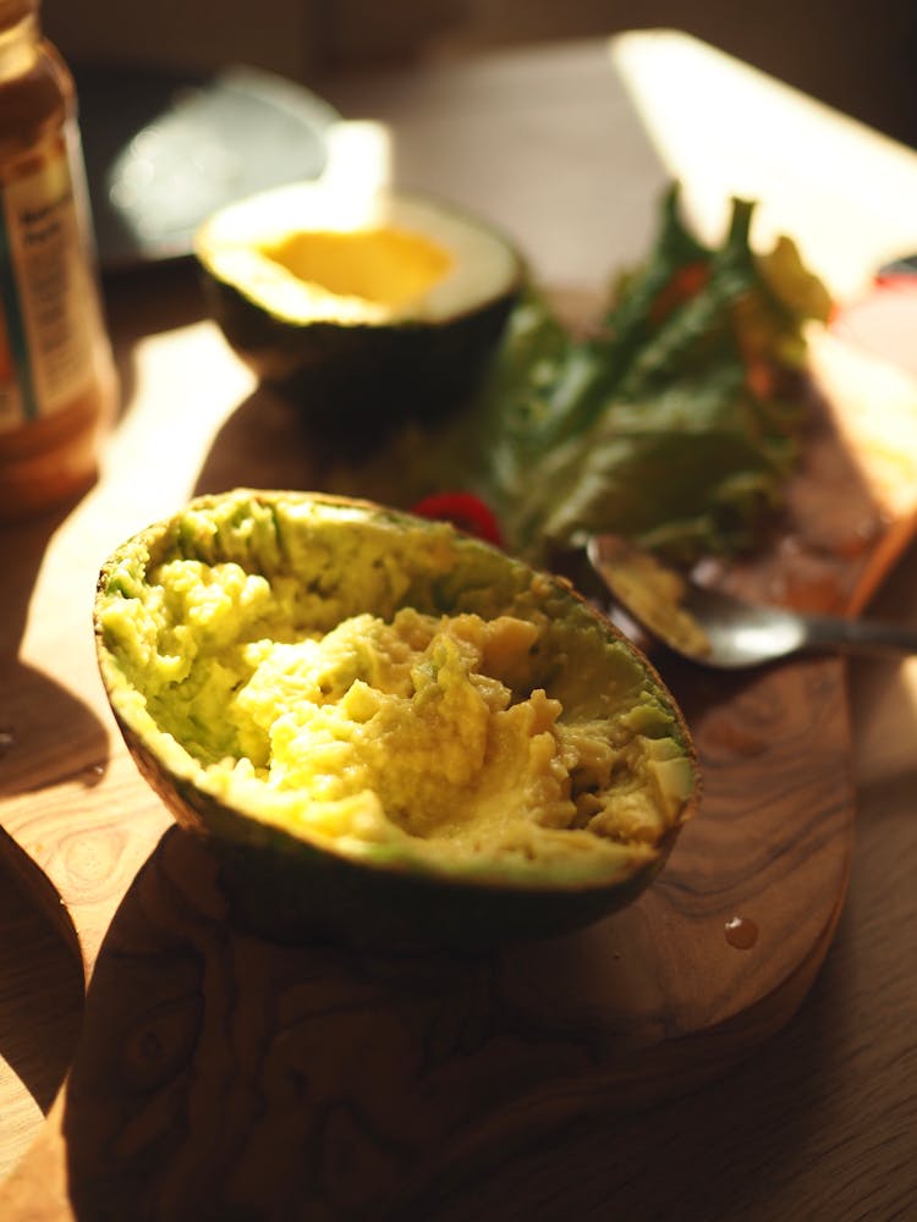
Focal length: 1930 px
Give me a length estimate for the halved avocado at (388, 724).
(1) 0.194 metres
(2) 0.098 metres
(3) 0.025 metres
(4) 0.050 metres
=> 2
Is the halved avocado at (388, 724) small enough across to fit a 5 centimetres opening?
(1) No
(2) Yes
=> 1
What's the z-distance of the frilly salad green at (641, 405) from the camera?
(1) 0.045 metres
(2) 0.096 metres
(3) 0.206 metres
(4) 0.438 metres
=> 4
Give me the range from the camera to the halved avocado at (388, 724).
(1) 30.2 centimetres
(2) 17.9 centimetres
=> 1
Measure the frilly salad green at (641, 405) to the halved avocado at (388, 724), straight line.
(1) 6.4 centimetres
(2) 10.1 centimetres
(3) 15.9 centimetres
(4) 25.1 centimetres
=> 3
